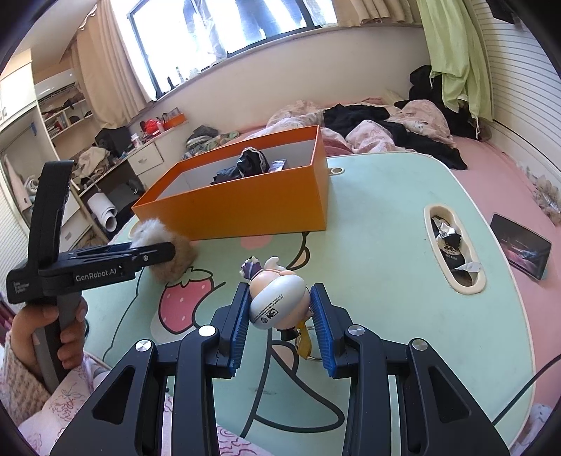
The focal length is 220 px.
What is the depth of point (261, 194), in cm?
18.2
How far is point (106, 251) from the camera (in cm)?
18.4
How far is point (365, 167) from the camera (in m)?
0.268
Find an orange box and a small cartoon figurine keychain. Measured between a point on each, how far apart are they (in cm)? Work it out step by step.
Orange box: pixel (287, 200), depth ≈ 18.2 cm
Small cartoon figurine keychain: pixel (279, 293), depth ≈ 9.7 cm
Offset across the image ≈ 5.7 cm
Depth offset = 18.2 − 9.7 = 8.5 cm
Straight-line distance = √(offset across the image² + depth offset²) = √(5.7² + 8.5²) = 10.2 cm
